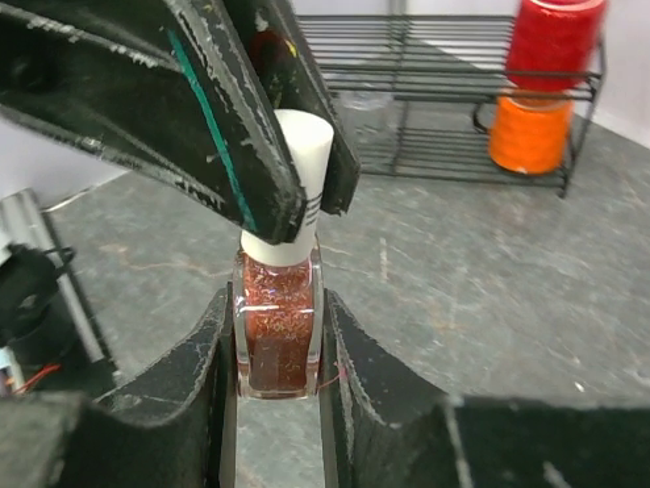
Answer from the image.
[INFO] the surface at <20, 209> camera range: 70.8 cm
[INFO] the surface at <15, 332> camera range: 45.3 cm
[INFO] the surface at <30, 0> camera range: 10.3 cm
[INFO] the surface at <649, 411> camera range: 3.6 cm
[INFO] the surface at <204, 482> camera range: 8.4 cm
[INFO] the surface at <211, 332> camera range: 11.5 cm
